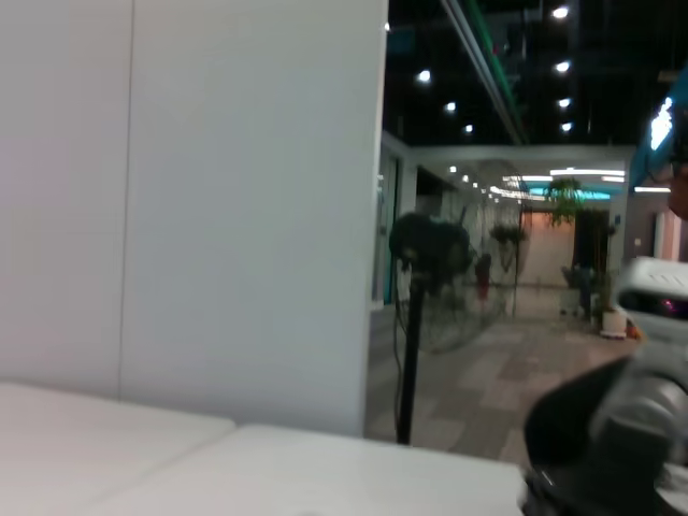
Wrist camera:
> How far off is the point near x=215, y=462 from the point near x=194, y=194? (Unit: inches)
16.3
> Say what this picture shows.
It shows a white table and white panels beside an open indoor area with a standing fan, plants and ceiling lights.
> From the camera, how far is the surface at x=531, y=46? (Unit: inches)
239.3
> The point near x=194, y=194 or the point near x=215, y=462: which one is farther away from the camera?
point near x=194, y=194
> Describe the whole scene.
A white tabletop runs along the bottom of the view, with tall white panels standing behind it on the left. To the right is a dim indoor space with a dark ceiling dotted with small lights, a grey patterned floor, some plants and a large fan on a black pole. Part of a white and black device is blurred at the right edge.
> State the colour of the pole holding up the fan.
The pole is black.
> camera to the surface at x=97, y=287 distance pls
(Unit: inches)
40.6
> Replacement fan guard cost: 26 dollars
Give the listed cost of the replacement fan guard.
26 dollars
